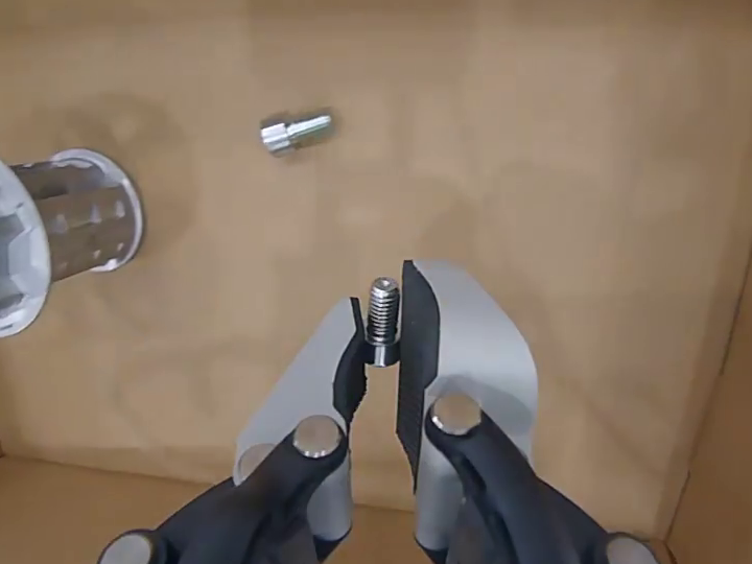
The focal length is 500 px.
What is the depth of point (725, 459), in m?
0.164
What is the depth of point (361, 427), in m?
0.203
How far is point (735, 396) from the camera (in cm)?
16.1
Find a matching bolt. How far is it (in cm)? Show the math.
Pixel: (292, 132)
Opposite edges: (261, 138), (332, 129)
Apparent size = √((332 − 261)² + (138 − 129)²) = 72 px
Real size ≈ 2.3 cm
Distance from the camera = focal length × real size ÷ apparent size = 500 × 2.3 ÷ 72 = 16.0 cm
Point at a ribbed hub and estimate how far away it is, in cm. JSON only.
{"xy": [0, 236], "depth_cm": 13.5}
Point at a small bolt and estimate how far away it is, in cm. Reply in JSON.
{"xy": [379, 328], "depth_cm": 11.4}
